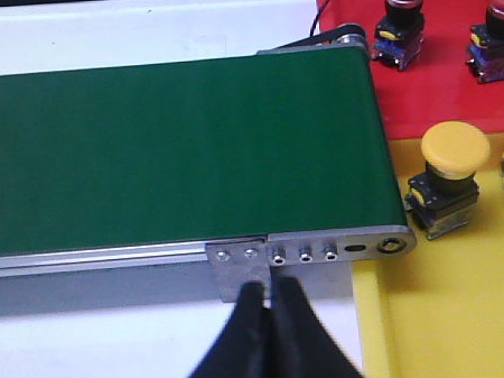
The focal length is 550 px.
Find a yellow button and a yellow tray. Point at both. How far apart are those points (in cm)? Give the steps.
Yellow button: pixel (454, 146), depth ~ 31.6 cm
Yellow tray: pixel (496, 328), depth ~ 32.6 cm
Difference in the image plane ~ 11.0 cm
Depth difference = 32.6 - 31.6 = 1.0 cm
Straight-line distance = sqrt(difference in the image plane**2 + depth difference**2) = sqrt(11.0**2 + 1.0**2) = 11.0 cm
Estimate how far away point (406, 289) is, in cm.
34.6
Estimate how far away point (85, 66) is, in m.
0.51
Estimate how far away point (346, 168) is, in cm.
32.1
